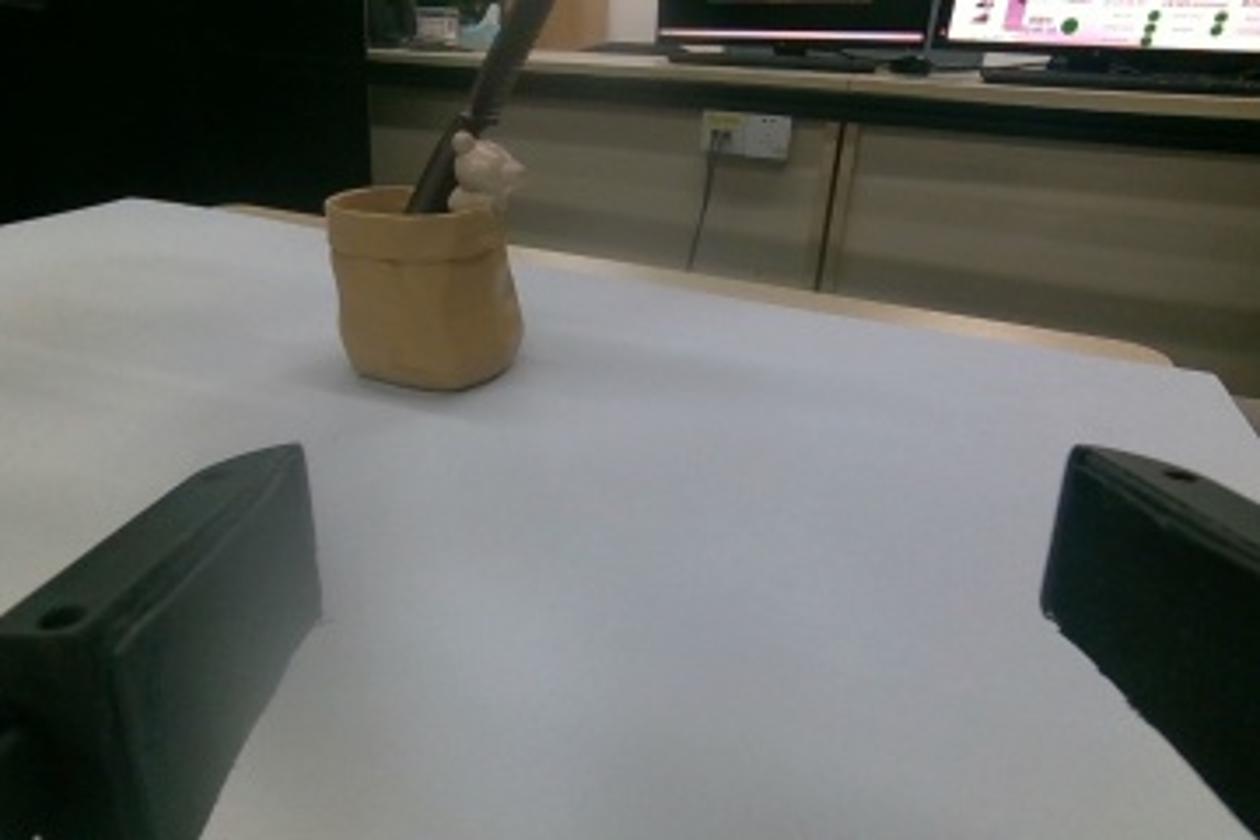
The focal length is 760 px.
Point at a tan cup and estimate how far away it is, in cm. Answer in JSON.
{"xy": [432, 309], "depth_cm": 32.3}
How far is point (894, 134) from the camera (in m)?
1.362
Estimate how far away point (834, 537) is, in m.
0.253
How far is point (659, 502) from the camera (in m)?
0.269
